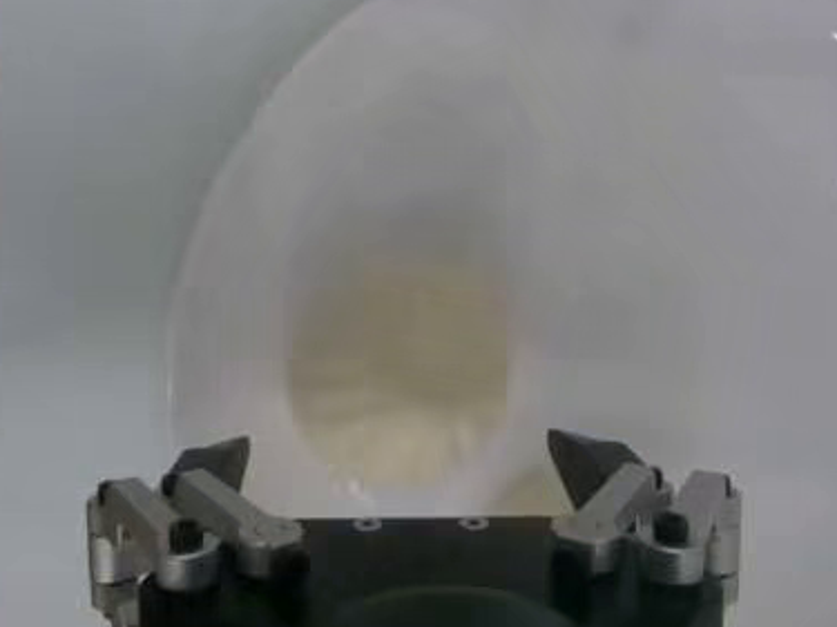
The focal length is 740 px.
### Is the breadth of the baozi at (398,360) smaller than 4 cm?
no

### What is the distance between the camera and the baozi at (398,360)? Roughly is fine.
27 cm

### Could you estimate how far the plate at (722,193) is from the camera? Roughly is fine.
28 cm

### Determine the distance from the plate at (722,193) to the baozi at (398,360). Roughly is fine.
14 cm

